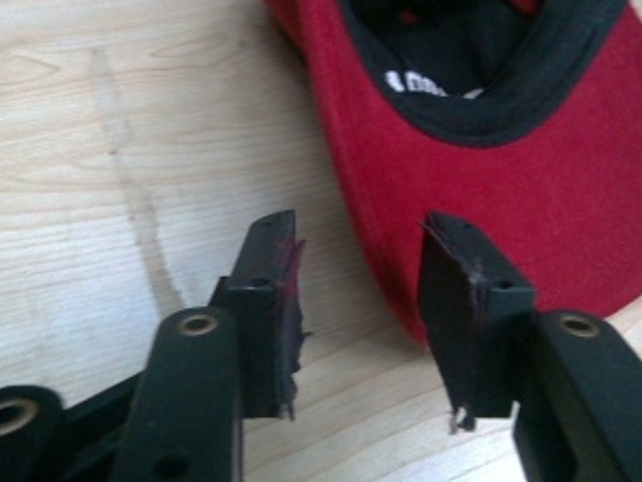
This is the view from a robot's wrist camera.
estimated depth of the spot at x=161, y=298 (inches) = 6.1
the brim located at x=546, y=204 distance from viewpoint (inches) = 7.3
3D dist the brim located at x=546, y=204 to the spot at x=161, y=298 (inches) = 5.9
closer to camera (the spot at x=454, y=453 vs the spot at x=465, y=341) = spot at x=465, y=341
